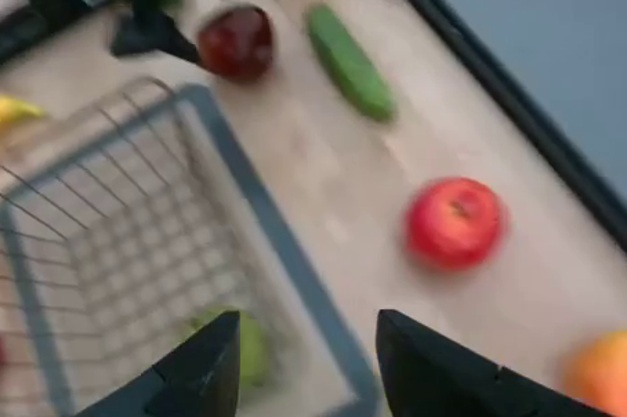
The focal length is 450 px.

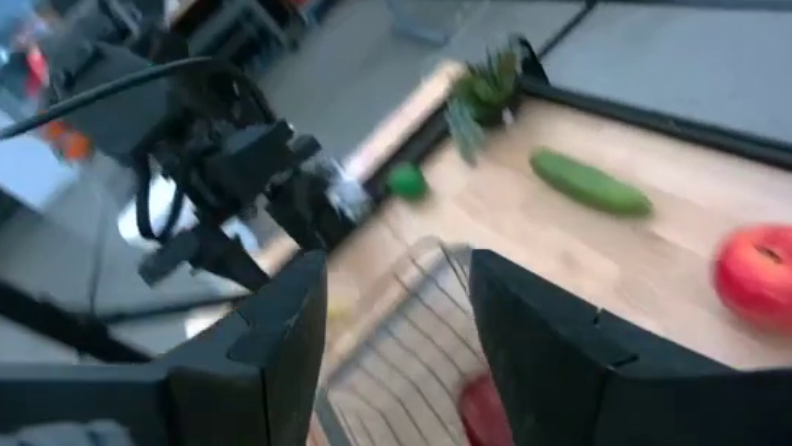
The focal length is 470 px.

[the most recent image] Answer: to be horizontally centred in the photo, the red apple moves left.
